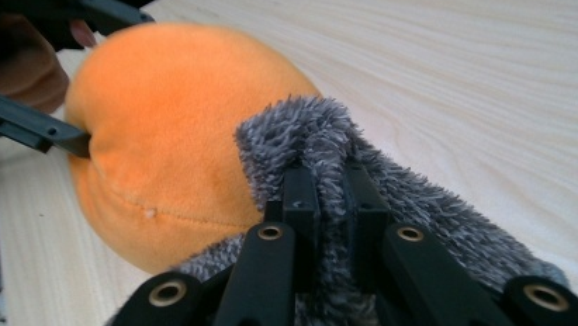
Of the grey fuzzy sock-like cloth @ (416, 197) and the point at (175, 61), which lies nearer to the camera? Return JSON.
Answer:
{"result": "grey fuzzy sock-like cloth @ (416, 197)"}
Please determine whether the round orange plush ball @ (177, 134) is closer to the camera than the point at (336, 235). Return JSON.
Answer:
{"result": false}
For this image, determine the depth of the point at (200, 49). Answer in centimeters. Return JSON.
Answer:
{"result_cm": 12.9}
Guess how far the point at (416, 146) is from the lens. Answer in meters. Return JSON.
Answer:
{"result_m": 0.190}
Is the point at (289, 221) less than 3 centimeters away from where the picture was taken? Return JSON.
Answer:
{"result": false}
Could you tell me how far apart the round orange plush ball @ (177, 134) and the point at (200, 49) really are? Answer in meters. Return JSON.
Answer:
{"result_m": 0.039}
